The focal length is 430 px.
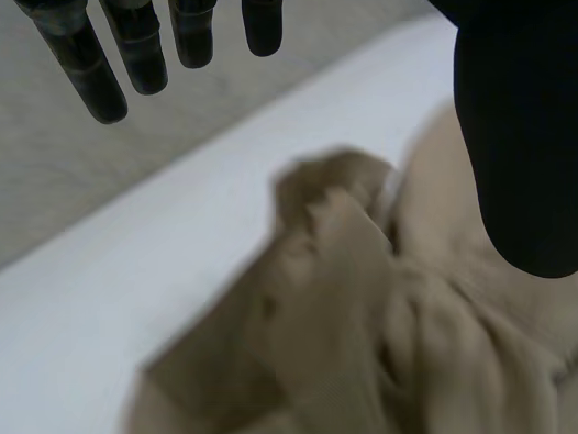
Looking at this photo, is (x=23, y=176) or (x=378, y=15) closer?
(x=23, y=176)

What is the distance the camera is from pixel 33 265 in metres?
0.548

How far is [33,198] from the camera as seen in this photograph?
22.41 inches

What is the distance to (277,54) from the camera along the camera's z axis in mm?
740

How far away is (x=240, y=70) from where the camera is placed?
0.707m

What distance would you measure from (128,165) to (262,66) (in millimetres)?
280

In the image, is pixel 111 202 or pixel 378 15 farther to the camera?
pixel 378 15

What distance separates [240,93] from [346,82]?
7.08 inches

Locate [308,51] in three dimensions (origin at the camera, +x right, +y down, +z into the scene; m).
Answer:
(0.034, -0.299, 0.777)

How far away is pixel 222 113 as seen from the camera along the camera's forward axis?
704 millimetres

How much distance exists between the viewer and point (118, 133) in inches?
24.23

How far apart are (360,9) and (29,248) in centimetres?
70.9

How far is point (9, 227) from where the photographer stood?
22.00 inches

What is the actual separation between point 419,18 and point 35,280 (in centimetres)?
88.8

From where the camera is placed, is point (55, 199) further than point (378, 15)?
No

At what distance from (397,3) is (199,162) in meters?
0.554

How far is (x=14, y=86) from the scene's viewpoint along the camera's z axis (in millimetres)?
532

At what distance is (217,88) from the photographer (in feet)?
2.261

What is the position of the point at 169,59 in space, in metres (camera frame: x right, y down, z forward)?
(-0.177, -0.233, 0.634)

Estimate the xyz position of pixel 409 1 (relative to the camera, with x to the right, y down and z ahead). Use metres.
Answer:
(0.250, -0.449, 0.900)

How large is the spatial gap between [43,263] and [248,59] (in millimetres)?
439
